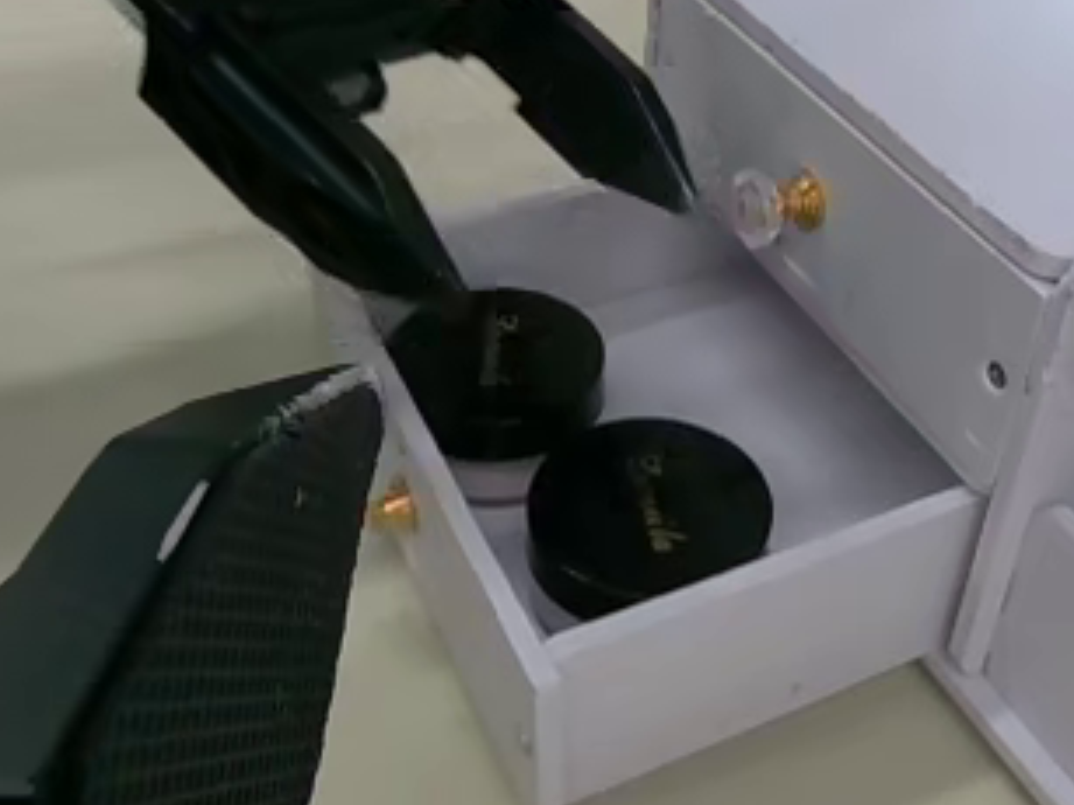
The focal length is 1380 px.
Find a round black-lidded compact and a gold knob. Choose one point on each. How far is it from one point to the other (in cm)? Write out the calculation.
Round black-lidded compact: at (645, 509), depth ≈ 29.6 cm
Gold knob: at (802, 194), depth ≈ 30.4 cm
Difference across the image ≈ 7.6 cm
Depth difference = 30.4 − 29.6 = 0.8 cm
Total distance = √(difference across the image² + depth difference²) = √(7.6² + 0.8²) = 7.6 cm
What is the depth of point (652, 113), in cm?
30.4
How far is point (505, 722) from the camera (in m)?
0.267
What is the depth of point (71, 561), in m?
0.067
